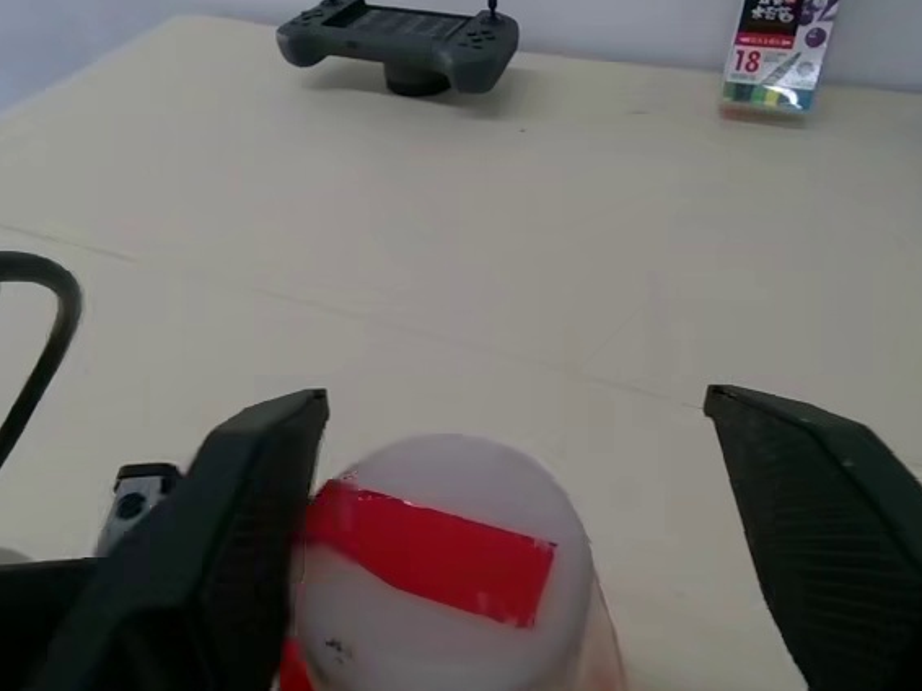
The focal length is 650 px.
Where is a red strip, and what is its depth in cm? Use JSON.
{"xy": [447, 559], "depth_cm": 8.1}
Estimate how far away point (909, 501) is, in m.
0.065
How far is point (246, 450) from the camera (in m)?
0.075
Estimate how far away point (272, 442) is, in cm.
7.9
